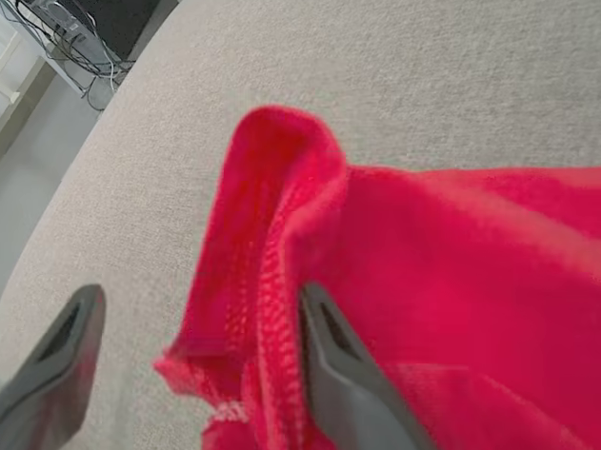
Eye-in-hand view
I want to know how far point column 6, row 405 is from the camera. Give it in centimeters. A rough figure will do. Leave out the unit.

7

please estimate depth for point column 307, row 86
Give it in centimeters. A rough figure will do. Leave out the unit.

29

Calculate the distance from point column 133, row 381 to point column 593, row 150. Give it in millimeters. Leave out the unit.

214

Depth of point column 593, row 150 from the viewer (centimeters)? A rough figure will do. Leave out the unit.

17

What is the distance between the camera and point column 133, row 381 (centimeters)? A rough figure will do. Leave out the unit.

23

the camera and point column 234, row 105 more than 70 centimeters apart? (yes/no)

No

